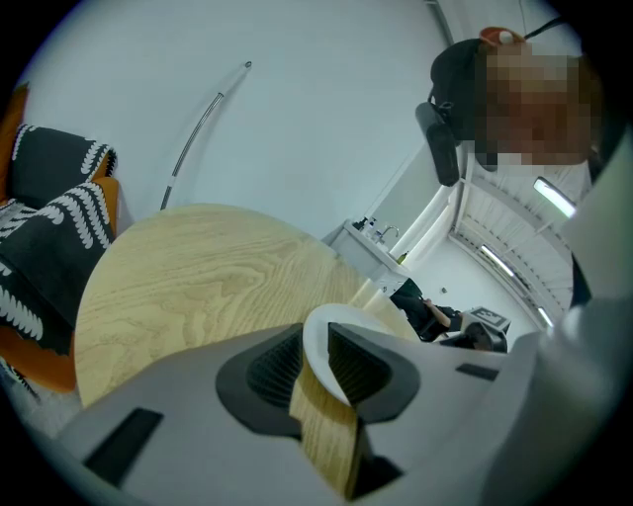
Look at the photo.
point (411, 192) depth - 1423 millimeters
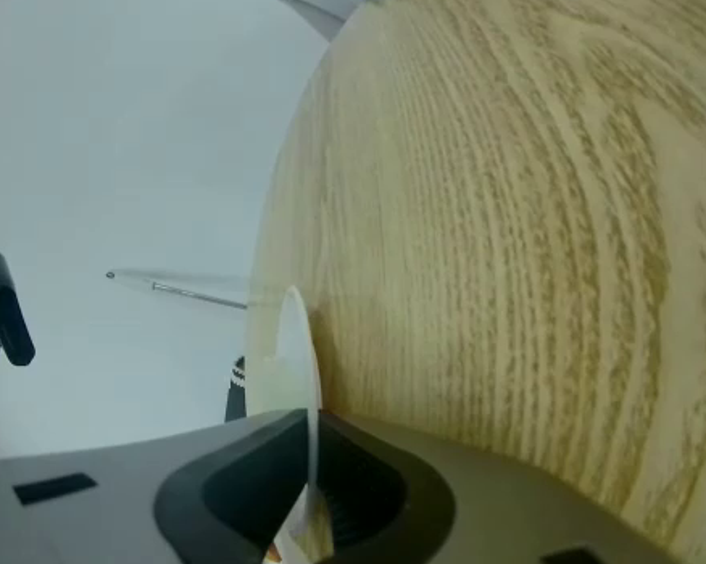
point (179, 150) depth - 596 millimeters
